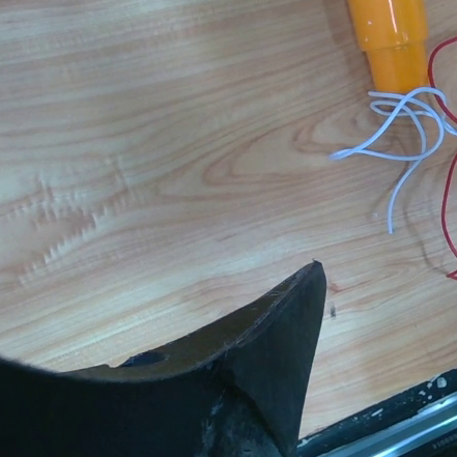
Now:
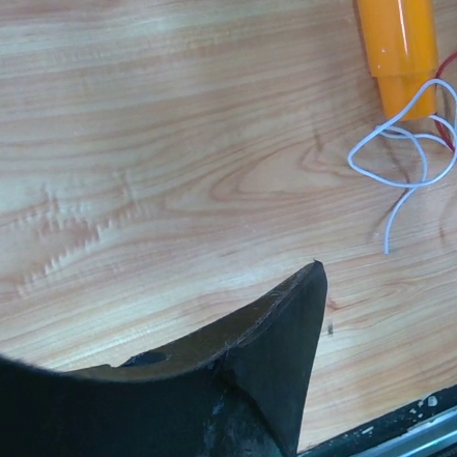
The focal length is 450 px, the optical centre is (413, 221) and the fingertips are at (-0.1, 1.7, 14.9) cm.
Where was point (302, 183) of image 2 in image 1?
[295, 165]
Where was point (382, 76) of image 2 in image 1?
[371, 49]
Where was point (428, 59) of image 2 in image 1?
[417, 29]
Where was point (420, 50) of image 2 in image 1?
[407, 20]
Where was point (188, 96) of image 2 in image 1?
[175, 80]
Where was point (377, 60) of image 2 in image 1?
[364, 33]
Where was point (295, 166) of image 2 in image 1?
[288, 147]
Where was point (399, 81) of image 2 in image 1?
[388, 54]
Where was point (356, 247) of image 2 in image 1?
[355, 228]
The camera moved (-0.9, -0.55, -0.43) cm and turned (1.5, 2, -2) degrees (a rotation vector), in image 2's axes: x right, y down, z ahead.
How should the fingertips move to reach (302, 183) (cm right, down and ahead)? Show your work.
Same point in image 1: (295, 165)
Lens distortion: small
Corrected for the turn = (295, 165) rotated by (-1.5, -2, 2) degrees = (280, 172)
Parallax in x = 280 - 302 = -22 px
Pixels from centre = 280 - 413 = -133 px
Depth = (focal length * move right - pixels from centre * move ahead) / parallax = (450 * (-0.9) - (-133) * (-0.43)) / (-22) = (-405 - 57.19) / (-22) = -462.19 / (-22) = 21.0 cm
Right of the camera = (x - centre x) * depth / focal length = (302 - 413) * 21.0 / 450 = -5.2 cm
Down from the camera = (y - centre y) * depth / focal length = (183 - 221) * 21.0 / 450 = -1.8 cm
From the fingertips = (right, down, depth) - fingertips = (-5.2, -1.8, 21.0) - (-0.1, 1.7, 14.9) = (-5.1, -3.5, 6.1) cm
Between the fingers? no
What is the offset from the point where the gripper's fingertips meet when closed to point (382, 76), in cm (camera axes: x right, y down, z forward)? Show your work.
Same point in image 1: (371, 49)
Lens distortion: small
Corrected for the turn = (371, 49) rotated by (-1.5, -2, 2) degrees = (361, 60)
Parallax in x = 361 - 382 = -21 px
Pixels from centre = 361 - 413 = -52 px
Depth = (focal length * move right - pixels from centre * move ahead) / parallax = (450 * (-0.9) - (-52) * (-0.43)) / (-21) = (-405 - 22.36) / (-21) = -427.36 / (-21) = 20.4 cm
Right of the camera = (x - centre x) * depth / focal length = (382 - 413) * 20.4 / 450 = -1.4 cm
Down from the camera = (y - centre y) * depth / focal length = (76 - 221) * 20.4 / 450 = -6.6 cm
From the fingertips = (right, down, depth) - fingertips = (-1.4, -6.6, 20.4) - (-0.1, 1.7, 14.9) = (-1.3, -8.3, 5.5) cm
Between the fingers? no
